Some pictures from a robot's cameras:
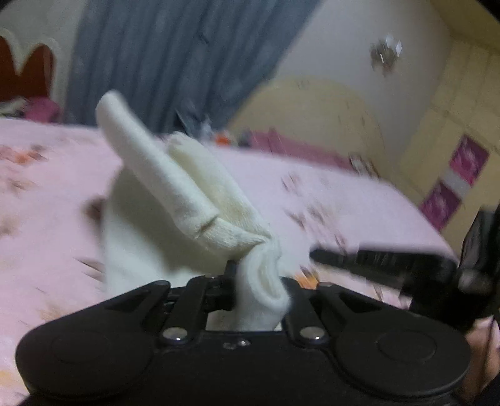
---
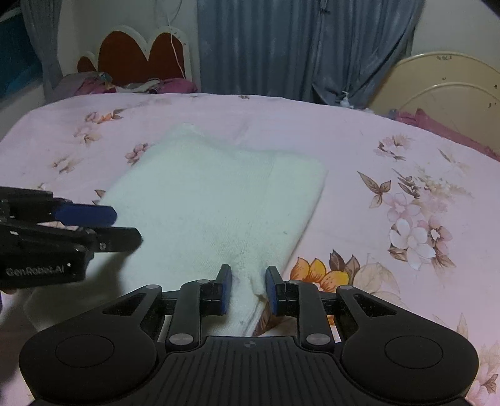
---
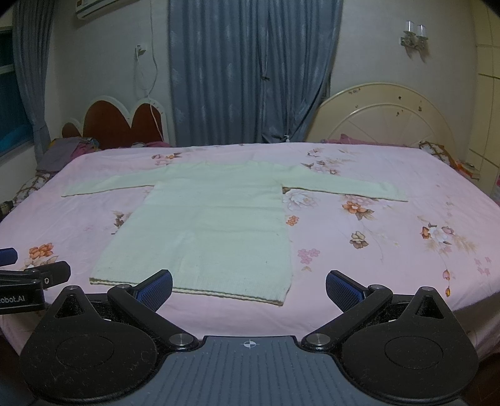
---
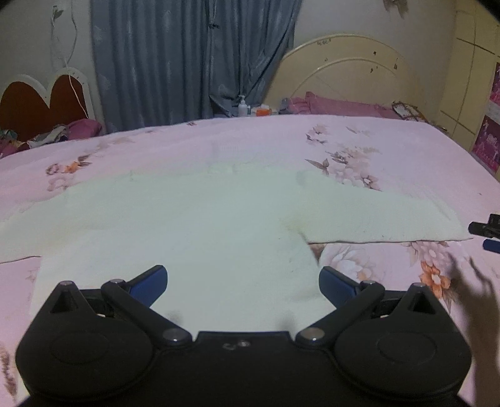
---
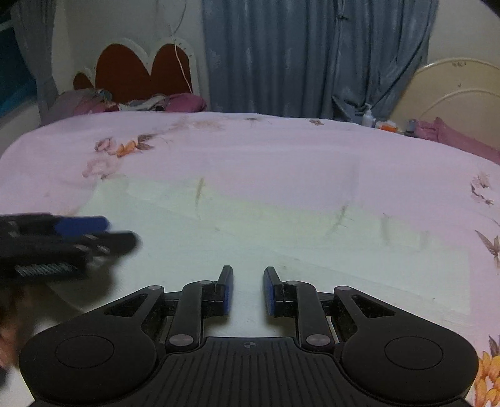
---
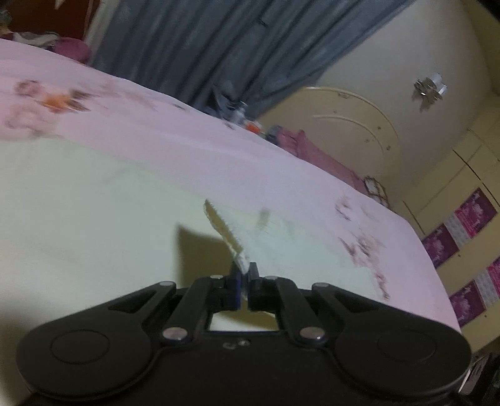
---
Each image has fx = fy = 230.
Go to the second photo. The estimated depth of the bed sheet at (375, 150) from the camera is 0.31 meters.
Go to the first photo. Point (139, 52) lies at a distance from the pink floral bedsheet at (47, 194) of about 1.25 meters.
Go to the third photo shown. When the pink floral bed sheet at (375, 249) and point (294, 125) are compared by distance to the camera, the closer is the pink floral bed sheet at (375, 249).
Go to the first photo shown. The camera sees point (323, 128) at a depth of 1.73 meters.
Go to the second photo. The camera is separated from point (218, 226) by 0.16 meters.
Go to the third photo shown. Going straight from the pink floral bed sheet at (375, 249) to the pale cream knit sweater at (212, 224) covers 0.33 meters.
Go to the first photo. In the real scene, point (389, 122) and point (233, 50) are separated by 1.60 meters, point to point.
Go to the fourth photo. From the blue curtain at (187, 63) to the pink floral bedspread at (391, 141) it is 1.25 meters.
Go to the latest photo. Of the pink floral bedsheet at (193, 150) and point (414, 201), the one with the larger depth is point (414, 201).
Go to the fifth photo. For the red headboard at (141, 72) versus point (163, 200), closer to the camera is point (163, 200).
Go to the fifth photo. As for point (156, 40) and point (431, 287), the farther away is point (156, 40).
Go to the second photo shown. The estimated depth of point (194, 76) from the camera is 1.39 meters.
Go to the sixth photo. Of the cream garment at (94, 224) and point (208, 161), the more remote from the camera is point (208, 161).
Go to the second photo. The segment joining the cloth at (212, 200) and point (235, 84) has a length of 1.46 meters.
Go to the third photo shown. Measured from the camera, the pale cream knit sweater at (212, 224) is 0.48 meters away.
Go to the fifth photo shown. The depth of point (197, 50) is 1.16 meters.
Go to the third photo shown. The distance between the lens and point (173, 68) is 1.57 meters.
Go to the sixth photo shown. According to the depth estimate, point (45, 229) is 0.12 meters from the camera.
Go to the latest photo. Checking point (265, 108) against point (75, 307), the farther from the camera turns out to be point (265, 108).
